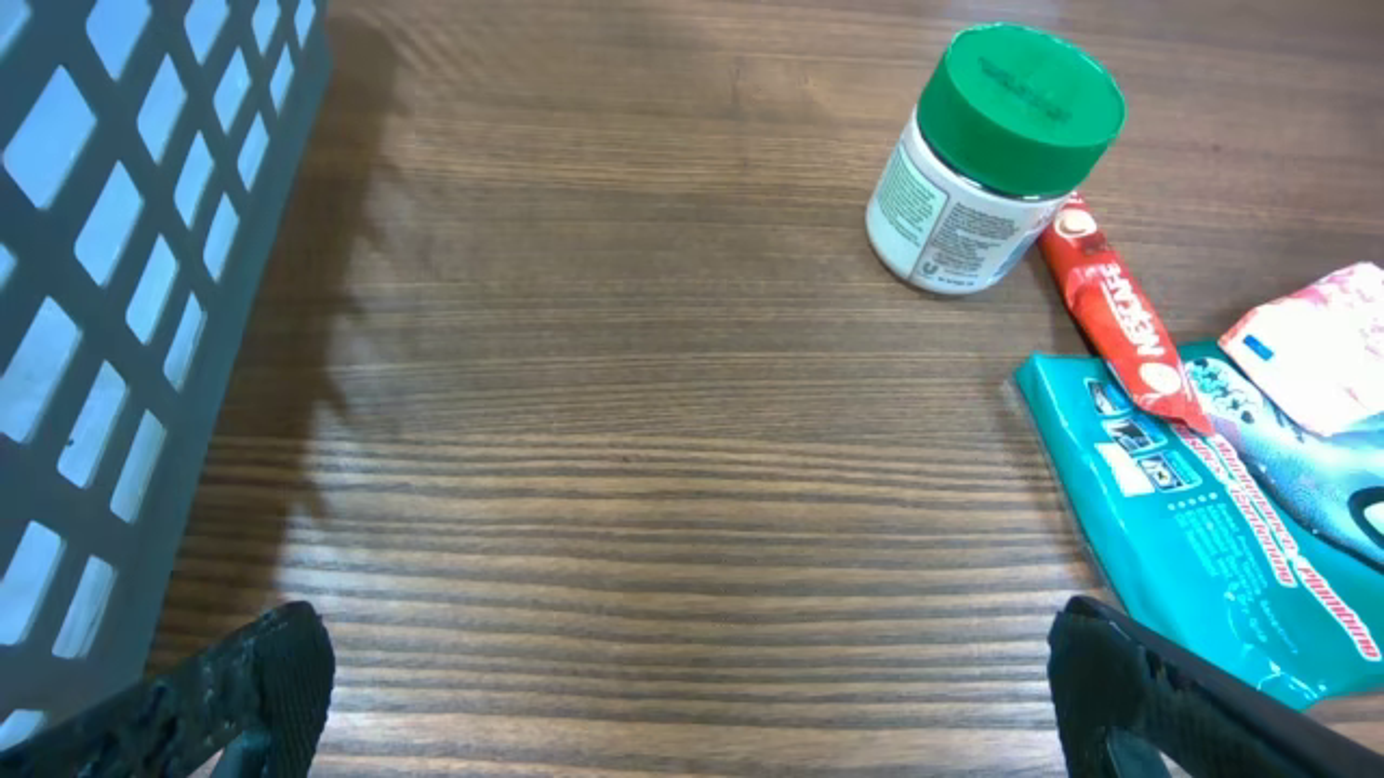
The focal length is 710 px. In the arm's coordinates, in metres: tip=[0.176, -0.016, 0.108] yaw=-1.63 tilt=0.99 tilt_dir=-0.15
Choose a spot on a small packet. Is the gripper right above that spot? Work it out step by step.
Small packet: pixel (1103, 292)
Spot straight below the gripper: (636, 720)
Gap right in the picture ≈ 0.185 m
Gap up in the picture ≈ 0.161 m
Picture right, in the arm's axes = (cos(yaw), sin(yaw)) = (cos(-1.63), sin(-1.63)) = (-0.059, -0.998)
Picture up, in the arm's axes = (-sin(yaw), cos(yaw)) = (0.998, -0.059)
Move = gap right × picture right + gap up × picture up = 0.185 × (-0.059, -0.998) + 0.161 × (0.998, -0.059) = (0.150, -0.194) m
New position = tip + move = (0.176, -0.016) + (0.150, -0.194) = (0.326, -0.210) m
Length of the move = √(0.150² + (-0.194)²) = 0.245 m
Lined up (within 0.02 m)? 0.245 ≥ 0.02, so no
